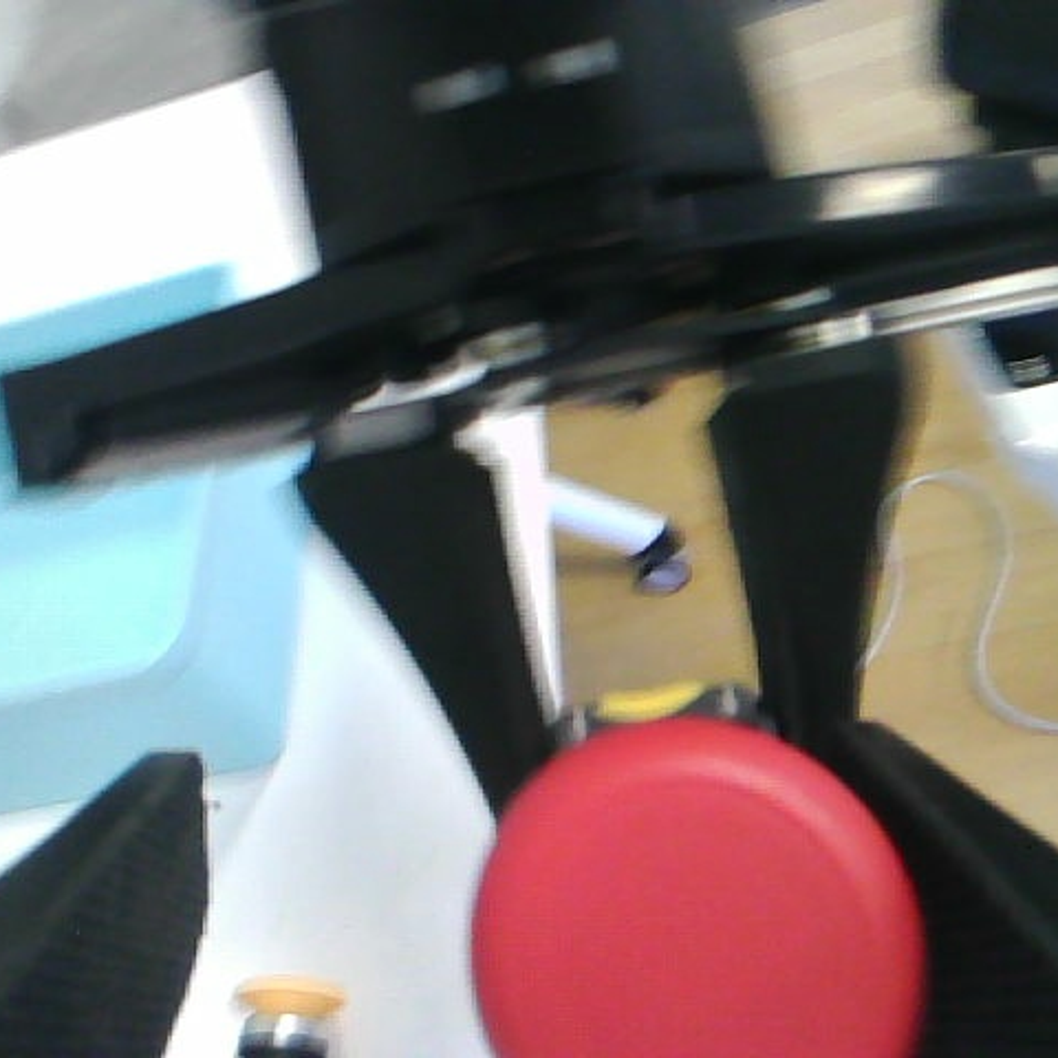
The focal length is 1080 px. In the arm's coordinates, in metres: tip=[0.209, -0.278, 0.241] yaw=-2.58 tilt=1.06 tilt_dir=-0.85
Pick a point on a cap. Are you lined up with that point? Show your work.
Cap: pixel (697, 893)
Spot straight below the gripper: below the image
Offset right in the image ≈ 0.018 m
Offset up in the image ≈ -0.018 m (measured parallel to the ground, though from here the point appears above the landing spot)
Image right, in the arm's axes = (cos(yaw), sin(yaw)) = (cos(-2.58), sin(-2.58)) = (-0.846, -0.533)
Image up, in the arm's axes = (-sin(yaw), cos(yaw)) = (0.533, -0.846)
Move = offset right * image right + offset up * image up = 0.018 * (-0.846, -0.533) + (-0.018) * (0.533, -0.846) = (-0.025, 0.006) m
Target = tip + move = (0.209, -0.278) + (-0.025, 0.006) = (0.184, -0.272) m
Length of the move = sqrt((-0.025)^2 + 0.006^2) = 0.026 m
Lined up (within 0.02 m)? 0.026 >= 0.02, so no
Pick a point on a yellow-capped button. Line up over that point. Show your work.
Yellow-capped button: pixel (289, 1017)
Spot straight below the gripper: below the image
Offset right in the image ≈ -0.125 m
Offset up in the image ≈ 0.032 m
Image right, in the arm's axes = (cos(yaw), sin(yaw)) = (cos(-2.58), sin(-2.58)) = (-0.846, -0.533)
Image up, in the arm's axes = (-sin(yaw), cos(yaw)) = (0.533, -0.846)
Move = offset right * image right + offset up * image up = -0.125 * (-0.846, -0.533) + 0.032 * (0.533, -0.846) = (0.123, 0.040) m
Target = tip + move = (0.209, -0.278) + (0.123, 0.040) = (0.332, -0.238) m
Length of the move = sqrt(0.123^2 + 0.040^2) = 0.129 m
Already lined up (within 0.02 m)? 0.129 >= 0.02, so no
